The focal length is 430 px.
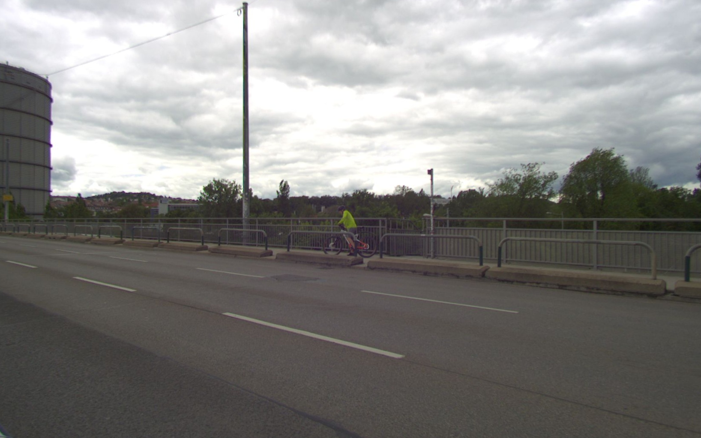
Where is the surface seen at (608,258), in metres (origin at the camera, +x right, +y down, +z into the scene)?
(6.55, 0.97, 11.43)

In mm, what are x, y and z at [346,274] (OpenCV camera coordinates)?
(-114, 1440, 11610)

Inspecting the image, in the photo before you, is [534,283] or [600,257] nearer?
[534,283]

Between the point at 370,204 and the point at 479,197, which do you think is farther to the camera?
the point at 479,197

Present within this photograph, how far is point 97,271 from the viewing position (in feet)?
35.3

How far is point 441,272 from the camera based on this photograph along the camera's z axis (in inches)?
429

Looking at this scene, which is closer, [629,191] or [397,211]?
[397,211]

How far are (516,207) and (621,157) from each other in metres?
16.5

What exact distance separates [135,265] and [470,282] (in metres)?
9.78

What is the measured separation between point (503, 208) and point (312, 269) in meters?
44.0

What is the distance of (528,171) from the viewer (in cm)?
5234

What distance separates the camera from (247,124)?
20.9 m

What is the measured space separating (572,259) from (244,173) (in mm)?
14683

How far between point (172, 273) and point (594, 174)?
57274 millimetres

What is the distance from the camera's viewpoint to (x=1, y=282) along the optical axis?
8.88 m

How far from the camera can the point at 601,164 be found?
5704 cm

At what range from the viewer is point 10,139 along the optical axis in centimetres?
4804

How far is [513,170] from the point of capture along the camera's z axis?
54.3m

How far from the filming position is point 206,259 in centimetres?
1547

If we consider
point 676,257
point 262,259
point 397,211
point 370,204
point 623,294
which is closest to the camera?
point 623,294

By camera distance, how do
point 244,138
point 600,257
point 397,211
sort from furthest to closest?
point 397,211
point 244,138
point 600,257

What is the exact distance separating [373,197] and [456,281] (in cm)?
2037

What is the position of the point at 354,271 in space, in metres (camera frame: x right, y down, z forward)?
(0.10, 1.43, 12.10)
